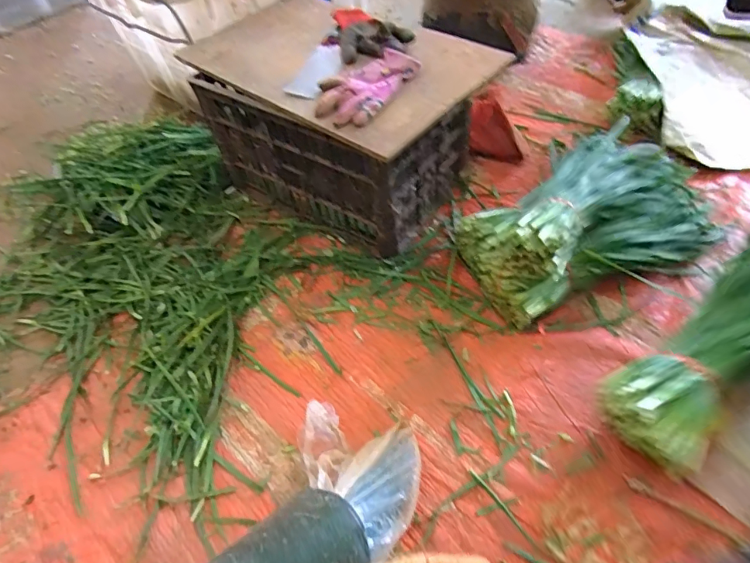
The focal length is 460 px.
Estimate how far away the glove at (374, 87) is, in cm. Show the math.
Opposite edges: (316, 117), (420, 64)
True size ≈ 19.5 cm
Size in the image = sqrt((420 - 316)^2 + (117 - 64)^2) = 117 px
Depth = focal length * true size / size in the image = 460 * 19.5 / 117 = 76.7 cm
